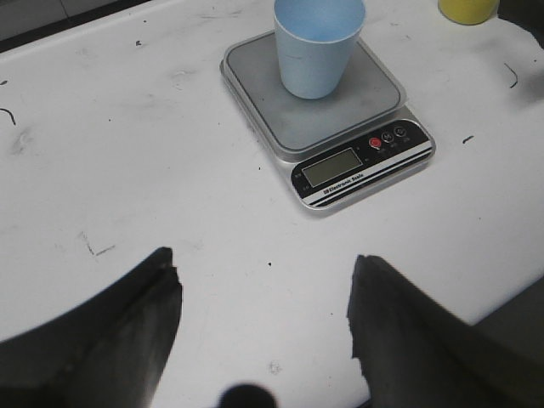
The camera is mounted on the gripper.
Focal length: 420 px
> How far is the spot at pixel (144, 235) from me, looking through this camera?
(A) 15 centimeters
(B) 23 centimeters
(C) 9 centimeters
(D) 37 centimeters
D
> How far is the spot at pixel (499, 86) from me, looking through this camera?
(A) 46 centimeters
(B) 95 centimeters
A
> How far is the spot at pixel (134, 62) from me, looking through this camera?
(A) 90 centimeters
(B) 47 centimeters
B
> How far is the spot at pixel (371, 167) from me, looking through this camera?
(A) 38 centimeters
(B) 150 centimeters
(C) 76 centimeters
A
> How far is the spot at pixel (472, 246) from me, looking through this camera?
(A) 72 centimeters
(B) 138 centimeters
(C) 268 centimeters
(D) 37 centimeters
D
